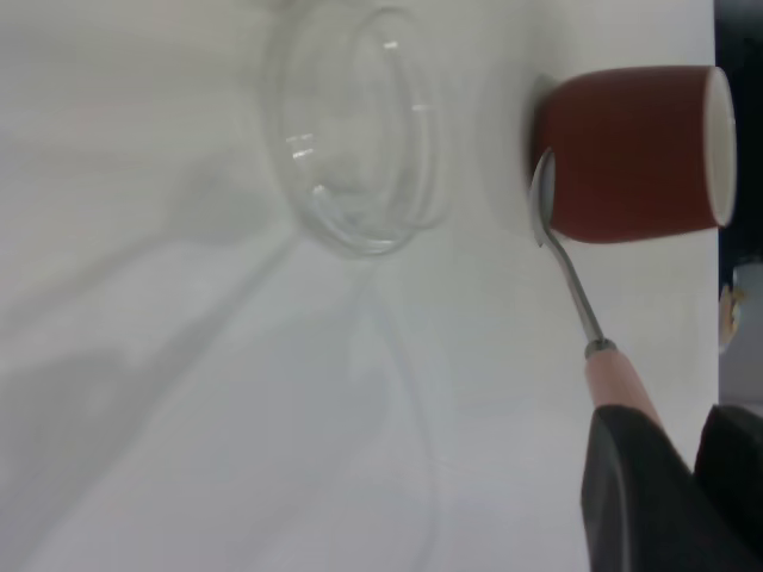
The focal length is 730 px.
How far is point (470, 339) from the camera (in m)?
0.34
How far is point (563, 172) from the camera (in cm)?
38.1
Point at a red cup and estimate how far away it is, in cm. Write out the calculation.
Pixel: (641, 137)
Endpoints: (627, 70), (643, 238)
Span in the image = √((643 − 627)² + (238 − 70)²) = 169 px
Actual span ≈ 8.9 cm
Depth = focal length × actual span / span in the image = 730 × 8.9 / 169 = 38.4 cm
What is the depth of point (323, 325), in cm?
25.3
